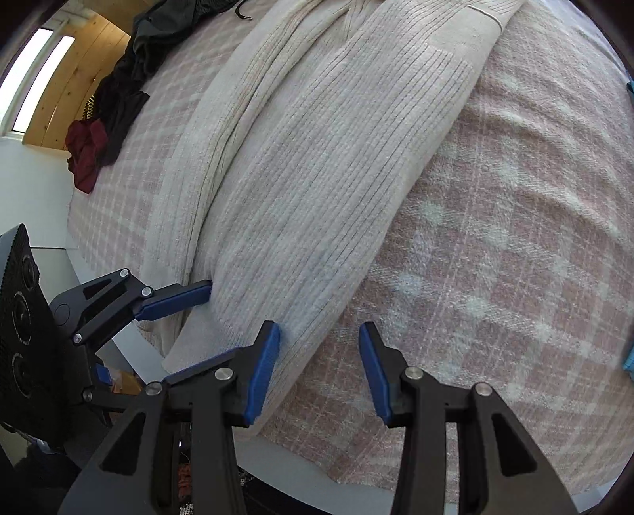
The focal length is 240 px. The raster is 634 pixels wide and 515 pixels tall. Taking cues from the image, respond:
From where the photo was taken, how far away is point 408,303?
0.117 meters

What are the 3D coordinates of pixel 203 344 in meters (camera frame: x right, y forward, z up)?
(-0.080, 0.151, -0.057)

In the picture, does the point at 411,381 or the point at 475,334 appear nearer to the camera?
the point at 411,381

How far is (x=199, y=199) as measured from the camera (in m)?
0.148

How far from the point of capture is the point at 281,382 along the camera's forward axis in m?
0.127

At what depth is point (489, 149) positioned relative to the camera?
0.100 meters

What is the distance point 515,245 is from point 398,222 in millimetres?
67

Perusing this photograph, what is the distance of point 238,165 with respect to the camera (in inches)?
5.74

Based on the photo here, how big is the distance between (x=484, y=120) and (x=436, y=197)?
6.3cm

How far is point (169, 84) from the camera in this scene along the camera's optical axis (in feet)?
0.740

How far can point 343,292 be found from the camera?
11.7 centimetres

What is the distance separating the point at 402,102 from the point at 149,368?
1.081 feet

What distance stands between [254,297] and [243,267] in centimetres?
1.8

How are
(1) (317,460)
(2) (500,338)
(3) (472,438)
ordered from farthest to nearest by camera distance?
(1) (317,460) > (2) (500,338) > (3) (472,438)

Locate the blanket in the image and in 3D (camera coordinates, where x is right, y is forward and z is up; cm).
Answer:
(515, 257), at (10.3, 9.5, 0.3)

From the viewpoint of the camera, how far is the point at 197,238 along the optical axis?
15.5cm

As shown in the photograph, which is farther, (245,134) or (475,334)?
(245,134)

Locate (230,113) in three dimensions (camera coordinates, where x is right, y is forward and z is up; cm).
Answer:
(-5.9, 13.7, 10.3)
